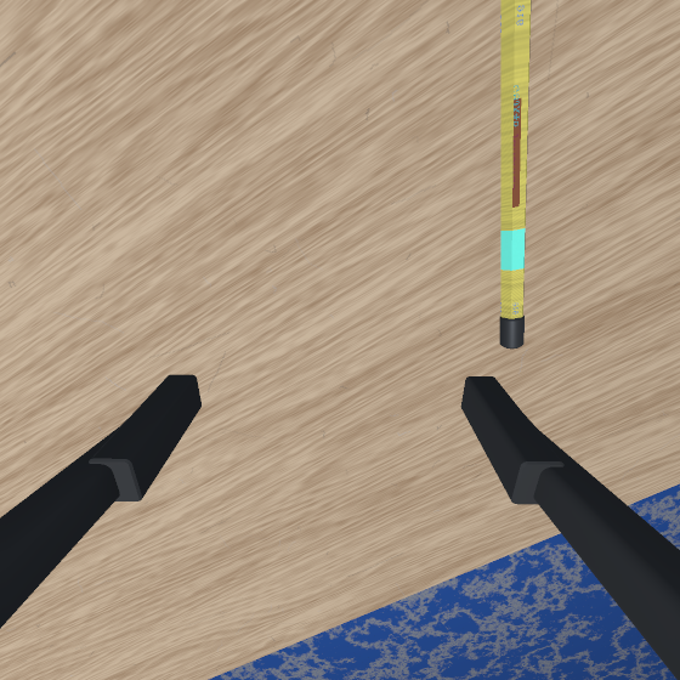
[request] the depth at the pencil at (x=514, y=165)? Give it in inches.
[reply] 5.0 inches
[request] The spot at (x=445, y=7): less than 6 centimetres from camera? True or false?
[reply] False
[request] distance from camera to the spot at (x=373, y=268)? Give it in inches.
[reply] 5.8 inches
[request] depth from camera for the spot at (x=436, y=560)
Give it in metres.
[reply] 0.219 metres
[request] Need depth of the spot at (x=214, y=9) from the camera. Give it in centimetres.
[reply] 11.4 centimetres
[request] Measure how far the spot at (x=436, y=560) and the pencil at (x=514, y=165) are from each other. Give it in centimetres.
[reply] 22.2 centimetres
